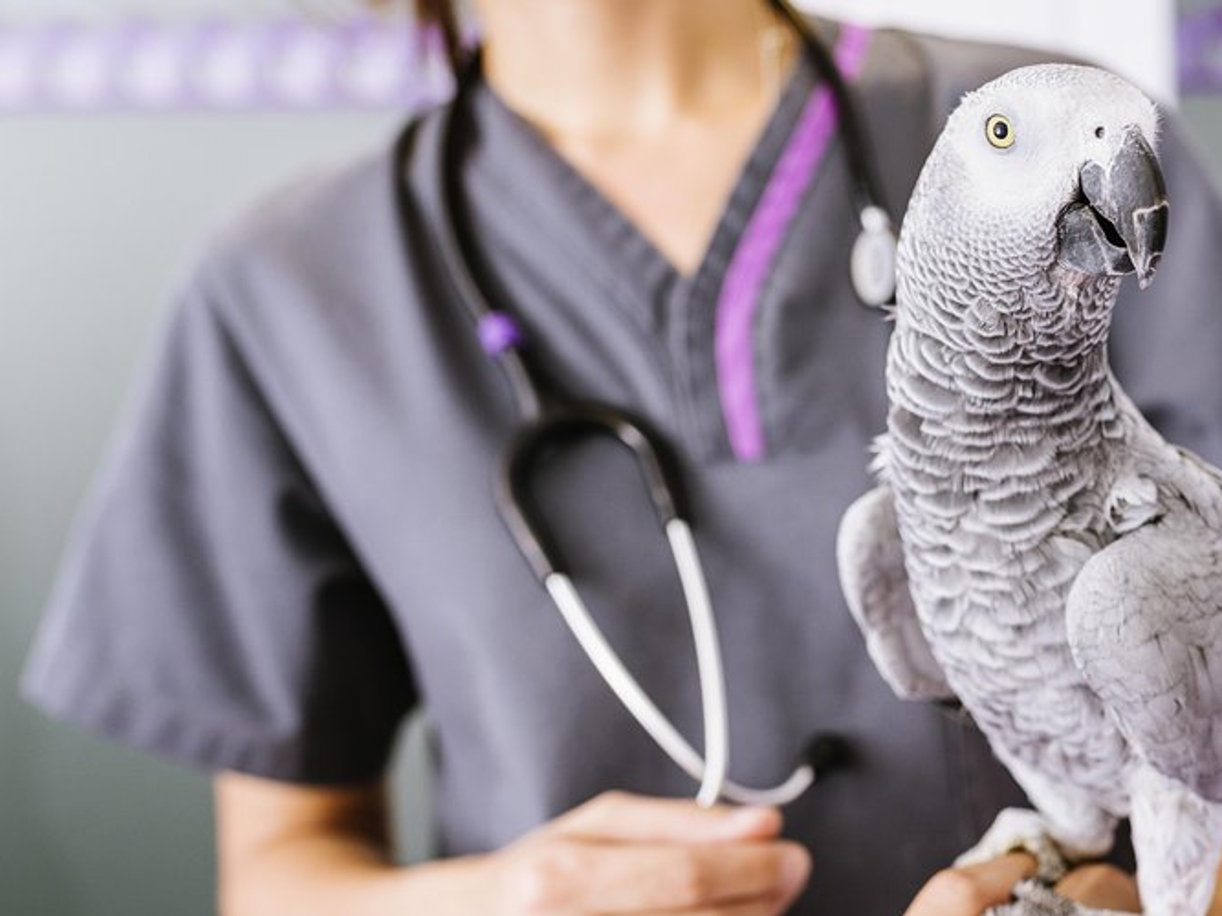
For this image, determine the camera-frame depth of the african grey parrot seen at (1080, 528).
465mm
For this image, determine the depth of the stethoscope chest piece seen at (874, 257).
539mm
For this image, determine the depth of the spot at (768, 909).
724mm
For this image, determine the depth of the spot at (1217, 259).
635mm
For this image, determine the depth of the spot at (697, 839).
707mm
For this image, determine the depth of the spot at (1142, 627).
462mm
